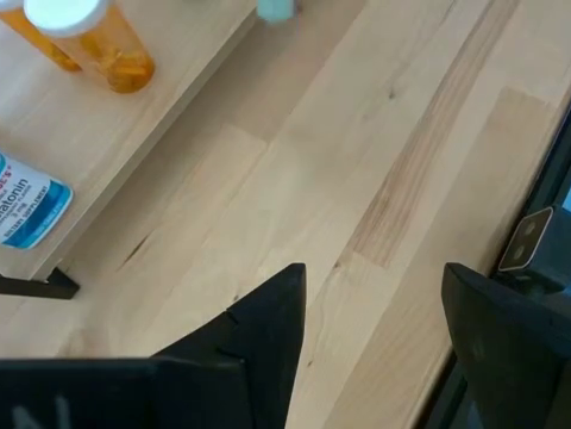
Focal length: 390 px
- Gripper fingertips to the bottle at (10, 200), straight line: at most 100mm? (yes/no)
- no
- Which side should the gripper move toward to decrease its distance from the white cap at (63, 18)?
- left
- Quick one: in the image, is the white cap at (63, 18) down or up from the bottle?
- up
